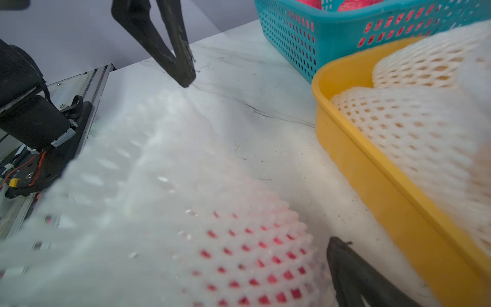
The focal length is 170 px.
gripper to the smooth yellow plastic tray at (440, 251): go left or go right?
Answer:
Relative to the gripper, the smooth yellow plastic tray at (440, 251) is on the right.
